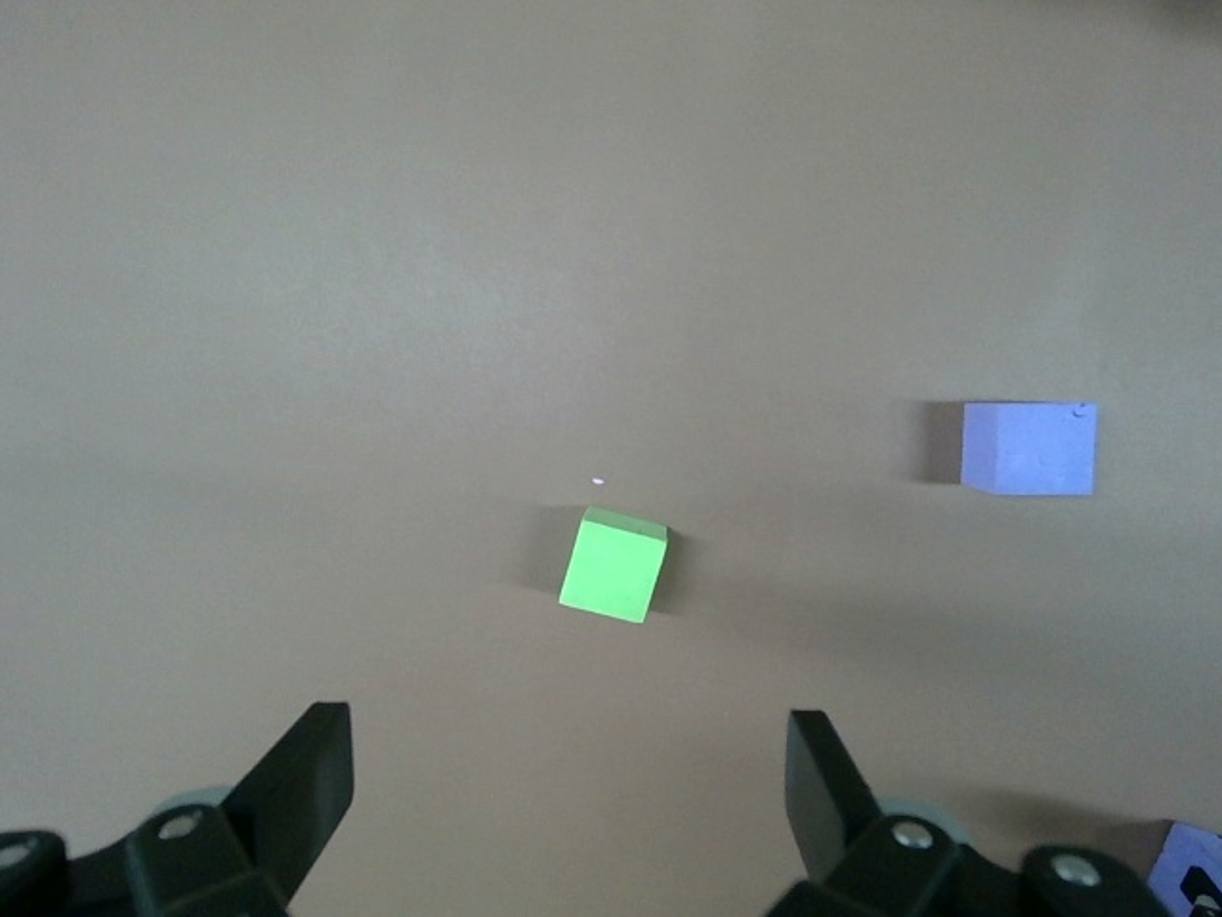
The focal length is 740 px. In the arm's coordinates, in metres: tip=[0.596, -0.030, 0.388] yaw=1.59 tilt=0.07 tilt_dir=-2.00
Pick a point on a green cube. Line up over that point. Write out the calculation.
Green cube: pixel (621, 549)
Going straight down, the gripper lands at: (633, 526)
Error right in the image ~ -0.008 m
Error up in the image ~ -0.013 m
Image right, in the arm's axes = (cos(yaw), sin(yaw)) = (cos(1.59), sin(1.59)) = (-0.019, 1.000)
Image up, in the arm's axes = (-sin(yaw), cos(yaw)) = (-1.000, -0.019)
Move = error right * image right + error up * image up = -0.008 * (-0.019, 1.000) + (-0.013) * (-1.000, -0.019) = (0.013, -0.008) m
Target = tip + move = (0.596, -0.030) + (0.013, -0.008) = (0.609, -0.038) m
Distance to move = sqrt(0.013**2 + (-0.008)**2) = 0.015 m
Lined up already (within 0.02 m)? 0.015 < 0.02, so yes
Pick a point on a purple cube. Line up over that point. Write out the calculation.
Purple cube: pixel (1024, 449)
Going straight down, the gripper lands at: (633, 526)
Error right in the image ~ 0.255 m
Error up in the image ~ 0.049 m
Image right, in the arm's axes = (cos(yaw), sin(yaw)) = (cos(1.59), sin(1.59)) = (-0.019, 1.000)
Image up, in the arm's axes = (-sin(yaw), cos(yaw)) = (-1.000, -0.019)
Move = error right * image right + error up * image up = 0.255 * (-0.019, 1.000) + 0.049 * (-1.000, -0.019) = (-0.054, 0.254) m
Target = tip + move = (0.596, -0.030) + (-0.054, 0.254) = (0.542, 0.224) m
Distance to move = sqrt((-0.054)**2 + 0.254**2) = 0.260 m
Lined up already (within 0.02 m)? 0.260 >= 0.02, so no
